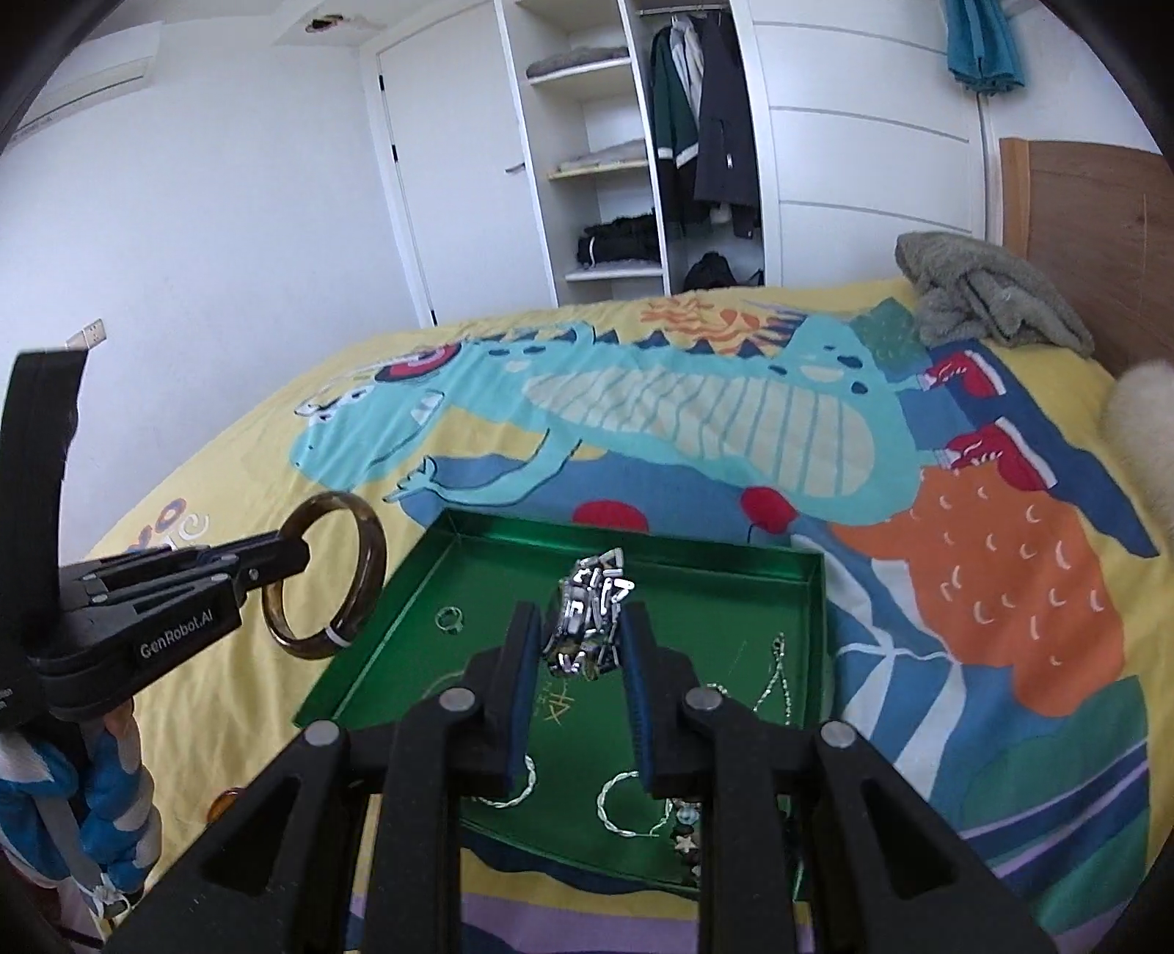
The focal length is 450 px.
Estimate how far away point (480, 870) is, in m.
0.172
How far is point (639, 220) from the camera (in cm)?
132.5
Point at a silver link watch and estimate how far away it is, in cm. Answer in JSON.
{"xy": [588, 617], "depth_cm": 12.2}
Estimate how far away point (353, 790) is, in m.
0.061
